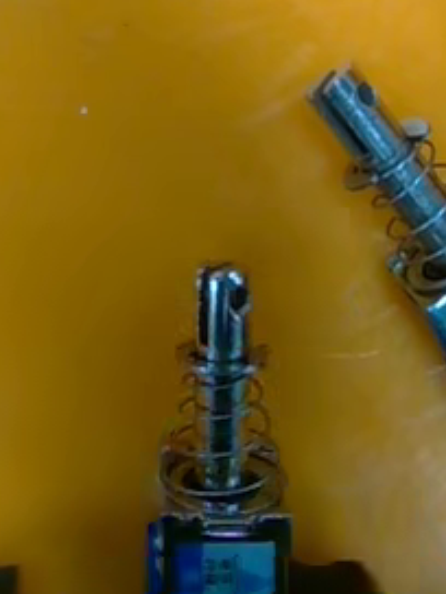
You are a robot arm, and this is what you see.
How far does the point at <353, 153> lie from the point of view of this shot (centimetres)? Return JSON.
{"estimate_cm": 8.5}
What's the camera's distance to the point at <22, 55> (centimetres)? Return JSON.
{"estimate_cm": 8.5}
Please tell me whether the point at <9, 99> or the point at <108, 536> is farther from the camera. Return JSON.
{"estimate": "point at <108, 536>"}
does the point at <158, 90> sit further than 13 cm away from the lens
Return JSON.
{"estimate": false}
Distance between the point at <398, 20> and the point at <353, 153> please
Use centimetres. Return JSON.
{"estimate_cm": 1.6}
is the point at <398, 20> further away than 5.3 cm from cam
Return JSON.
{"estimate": true}
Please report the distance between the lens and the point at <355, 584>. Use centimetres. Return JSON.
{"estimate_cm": 9.8}
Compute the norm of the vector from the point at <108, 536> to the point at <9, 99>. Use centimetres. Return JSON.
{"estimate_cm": 5.4}
